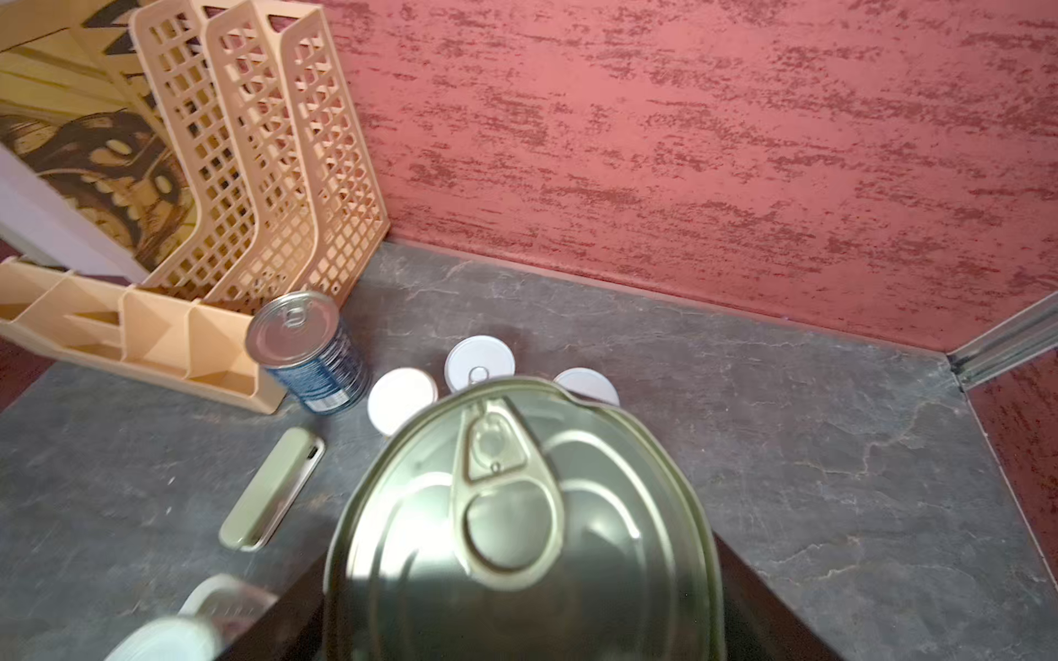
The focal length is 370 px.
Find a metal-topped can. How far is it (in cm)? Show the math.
Pixel: (299, 342)
Edges: (276, 299), (334, 412)
Apparent size = sqrt((334 - 276)^2 + (412 - 299)^2) = 127 px
Actual size ≈ 12.7 cm
Depth = focal length * actual size / apparent size = 370 * 12.7 / 127 = 37.0 cm
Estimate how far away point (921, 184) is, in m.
0.38
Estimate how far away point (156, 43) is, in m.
0.39
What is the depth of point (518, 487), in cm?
7.4
